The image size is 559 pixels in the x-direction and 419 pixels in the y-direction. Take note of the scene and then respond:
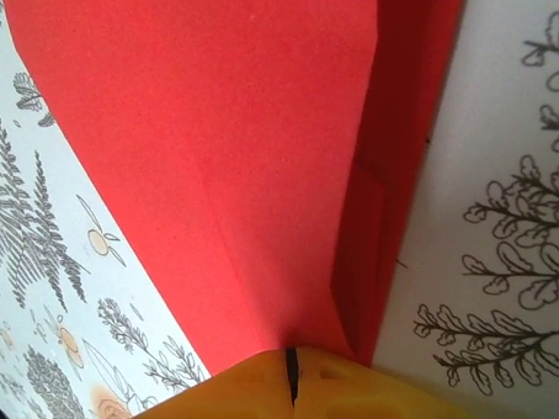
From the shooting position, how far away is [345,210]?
71mm

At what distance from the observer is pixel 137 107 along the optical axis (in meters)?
0.091

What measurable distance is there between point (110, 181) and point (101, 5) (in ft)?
0.130

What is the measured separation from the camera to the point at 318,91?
65 millimetres

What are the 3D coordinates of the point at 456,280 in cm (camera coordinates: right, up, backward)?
(2.4, -1.0, -6.6)

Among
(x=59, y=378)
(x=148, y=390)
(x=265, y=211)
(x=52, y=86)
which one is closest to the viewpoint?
(x=265, y=211)

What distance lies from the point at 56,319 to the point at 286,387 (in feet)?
0.434

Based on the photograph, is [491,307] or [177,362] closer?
[491,307]

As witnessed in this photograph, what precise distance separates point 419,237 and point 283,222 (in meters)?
0.023

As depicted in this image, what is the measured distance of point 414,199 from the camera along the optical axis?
65 millimetres

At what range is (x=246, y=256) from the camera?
89mm

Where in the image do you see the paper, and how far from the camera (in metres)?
(223,104), 0.077 metres

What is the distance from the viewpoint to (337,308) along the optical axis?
0.081 metres

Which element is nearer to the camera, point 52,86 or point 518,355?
point 518,355

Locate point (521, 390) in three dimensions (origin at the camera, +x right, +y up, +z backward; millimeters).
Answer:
(33, -25, -66)

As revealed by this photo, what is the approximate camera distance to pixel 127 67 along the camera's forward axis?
0.287 feet

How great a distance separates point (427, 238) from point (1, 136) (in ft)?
0.435

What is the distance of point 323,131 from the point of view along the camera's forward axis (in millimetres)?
67
